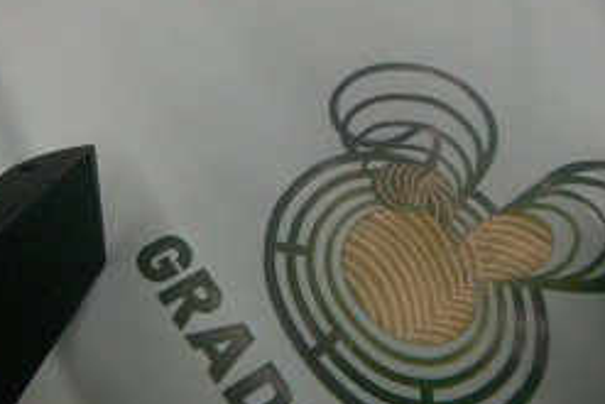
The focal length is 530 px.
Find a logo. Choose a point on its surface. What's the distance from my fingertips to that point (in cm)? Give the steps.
Where the fingertips would meet: at (347, 155), depth ~ 11.2 cm
Logo: at (412, 268), depth ~ 9.4 cm
Ahead = object depth - fingertip depth = 9.4 - 11.2 = -1.8 cm
Right of the fingertips ~ 1.0 cm
Down from the fingertips ~ 1.9 cm
Distance = sqrt(ahead**2 + right**2 + down**2) = sqrt((-1.8)**2 + 1.0**2 + 1.9**2) = 2.8 cm
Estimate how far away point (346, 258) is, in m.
0.095
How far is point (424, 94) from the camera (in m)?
0.111
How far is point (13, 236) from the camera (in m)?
0.062
